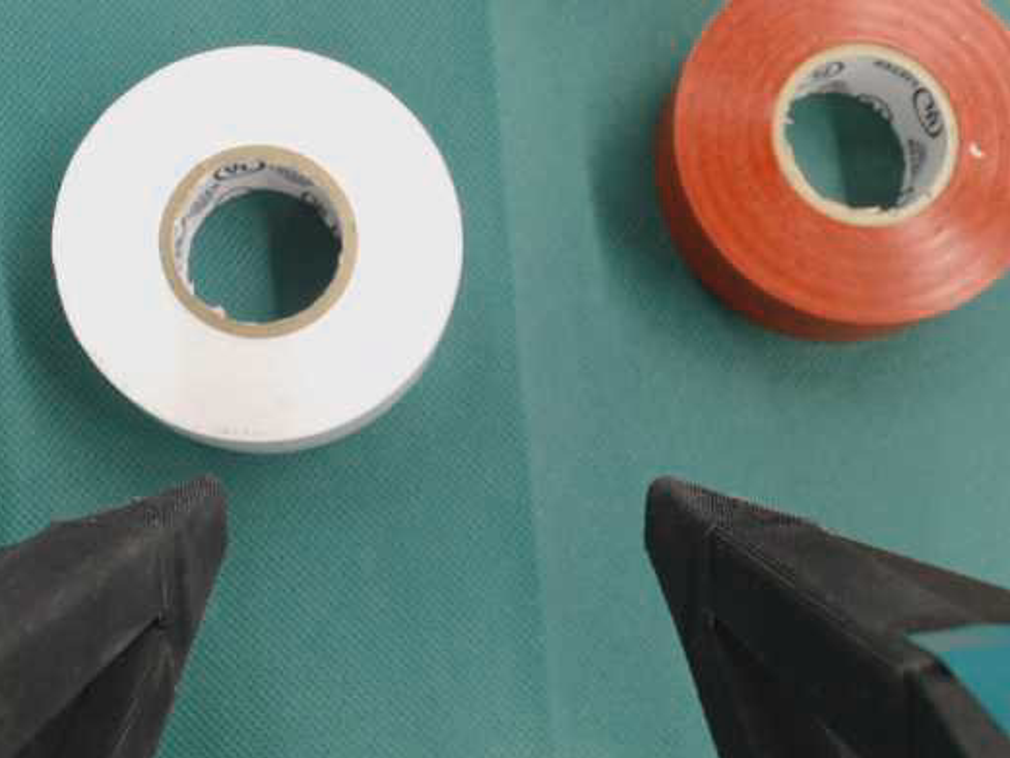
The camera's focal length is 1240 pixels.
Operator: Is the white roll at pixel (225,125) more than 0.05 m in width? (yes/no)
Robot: Yes.
